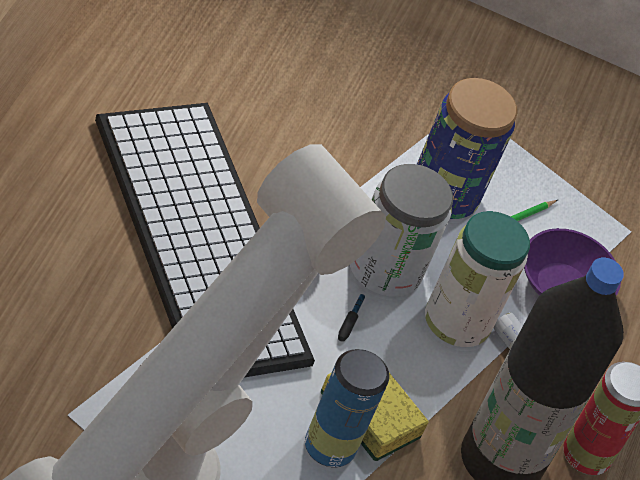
From this vantage point, how far off is the keyboard at <189, 211> in m?
About 2.05 m.
Quick check: how far is the jar at <470, 140> from the keyboard at <189, 211> in m?
About 0.31 m.
how far is the spot at pixel <330, 384> from the can at <605, 421> in real life
(in m)
About 0.28 m.
I want to know how far the jar at <470, 140> is from the camera. (in m)
About 2.05 m.
